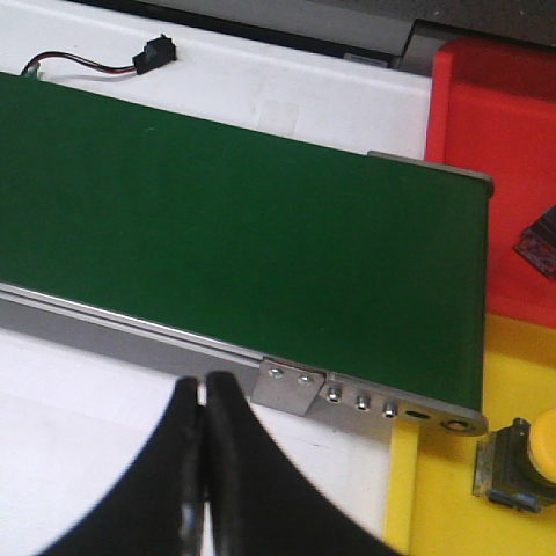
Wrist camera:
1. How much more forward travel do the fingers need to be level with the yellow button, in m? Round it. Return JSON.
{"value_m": 0.13}
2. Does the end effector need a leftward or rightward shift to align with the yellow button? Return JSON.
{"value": "right"}
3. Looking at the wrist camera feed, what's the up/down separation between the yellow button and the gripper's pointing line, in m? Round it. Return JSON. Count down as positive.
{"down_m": 0.10}
